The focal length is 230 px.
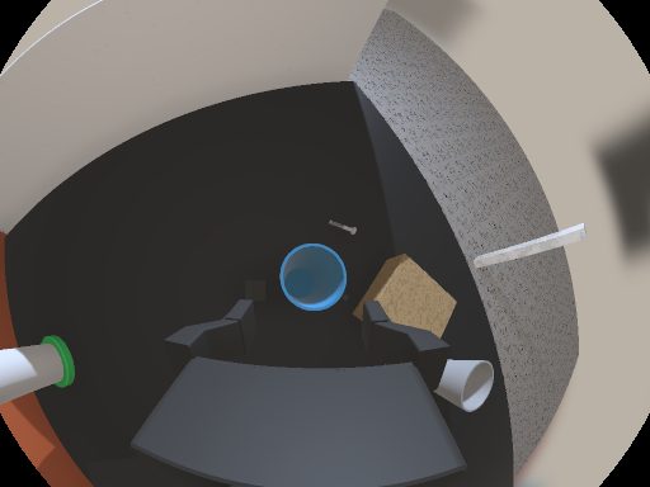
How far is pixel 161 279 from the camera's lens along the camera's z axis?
25.8 cm

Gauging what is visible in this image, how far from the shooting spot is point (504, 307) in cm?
166.1

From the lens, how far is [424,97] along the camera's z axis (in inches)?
82.01

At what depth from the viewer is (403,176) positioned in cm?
41.2

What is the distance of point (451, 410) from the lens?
32.3 cm

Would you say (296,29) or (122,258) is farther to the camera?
(296,29)

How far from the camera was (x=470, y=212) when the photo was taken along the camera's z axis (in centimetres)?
177.3

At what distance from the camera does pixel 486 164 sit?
2.108 meters

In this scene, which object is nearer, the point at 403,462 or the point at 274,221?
the point at 403,462

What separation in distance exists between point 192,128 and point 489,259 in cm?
194.1

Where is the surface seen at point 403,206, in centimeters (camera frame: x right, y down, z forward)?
(14.1, -6.8, 39.3)

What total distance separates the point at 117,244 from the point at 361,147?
452 millimetres

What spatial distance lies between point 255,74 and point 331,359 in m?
0.528

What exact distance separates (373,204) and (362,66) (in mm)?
2433

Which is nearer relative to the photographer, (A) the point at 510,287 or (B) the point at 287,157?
(B) the point at 287,157

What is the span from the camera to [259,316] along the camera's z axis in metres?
0.286

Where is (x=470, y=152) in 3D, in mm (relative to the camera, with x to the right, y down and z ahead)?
(1617, -1010, 2043)

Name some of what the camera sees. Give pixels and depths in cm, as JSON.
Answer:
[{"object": "bolt", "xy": [344, 227], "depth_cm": 34.1}, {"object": "box", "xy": [409, 296], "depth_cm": 29.3}, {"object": "cup", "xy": [312, 277], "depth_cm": 31.3}]
